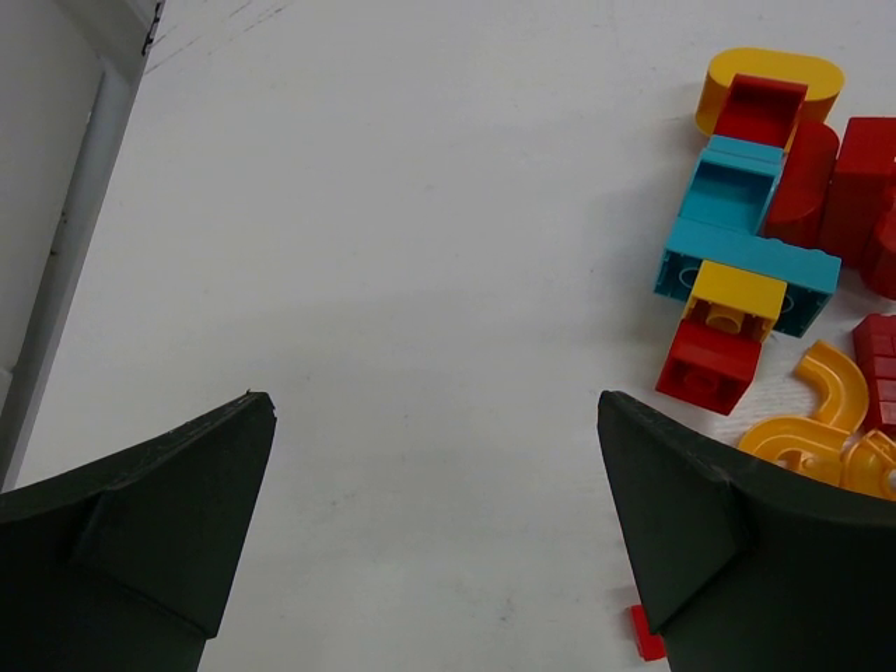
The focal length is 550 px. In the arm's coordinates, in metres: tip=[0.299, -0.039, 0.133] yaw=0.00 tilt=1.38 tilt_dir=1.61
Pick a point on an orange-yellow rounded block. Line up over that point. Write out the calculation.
Orange-yellow rounded block: at (809, 70)
Spot straight below the gripper: (494, 497)
Gap right in the image ~ 0.174 m
Gap up in the image ~ 0.190 m
Image right, in the arm's axes = (cos(yaw), sin(yaw)) = (cos(0.00), sin(0.00)) = (1.000, 0.000)
Image up, in the arm's axes = (-sin(yaw), cos(yaw)) = (0.000, 1.000)
Move = gap right * image right + gap up * image up = 0.174 * (1.000, 0.000) + 0.190 * (0.000, 1.000) = (0.174, 0.190) m
New position = tip + move = (0.299, -0.039) + (0.174, 0.190) = (0.473, 0.151) m
Length of the move = sqrt(0.174**2 + 0.190**2) = 0.258 m
Lined up already (within 0.02 m)? 0.258 >= 0.02, so no
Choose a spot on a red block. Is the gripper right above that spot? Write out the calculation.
Red block: at (710, 363)
Spot straight below the gripper: (494, 497)
Gap right in the image ~ 0.093 m
Gap up in the image ~ 0.036 m
Image right, in the arm's axes = (cos(yaw), sin(yaw)) = (cos(0.00), sin(0.00)) = (1.000, 0.000)
Image up, in the arm's axes = (-sin(yaw), cos(yaw)) = (0.000, 1.000)
Move = gap right * image right + gap up * image up = 0.093 * (1.000, 0.000) + 0.036 * (0.000, 1.000) = (0.093, 0.036) m
New position = tip + move = (0.299, -0.039) + (0.093, 0.036) = (0.392, -0.003) m
Length of the move = sqrt(0.093**2 + 0.036**2) = 0.100 m
Lined up (within 0.02 m)? 0.100 >= 0.02, so no
